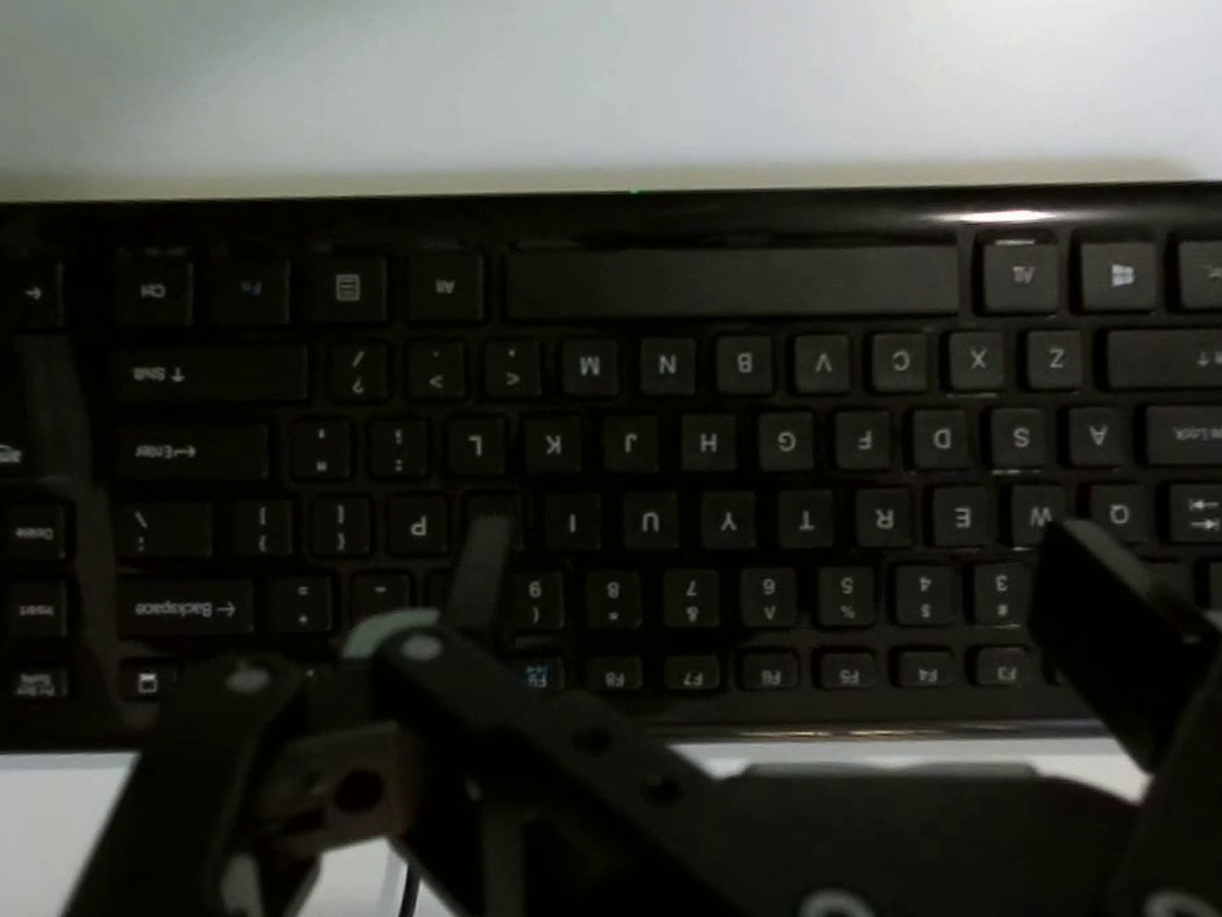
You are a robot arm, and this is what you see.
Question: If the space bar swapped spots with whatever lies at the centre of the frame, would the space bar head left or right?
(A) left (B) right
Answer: A

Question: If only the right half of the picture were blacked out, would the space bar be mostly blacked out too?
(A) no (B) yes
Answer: B

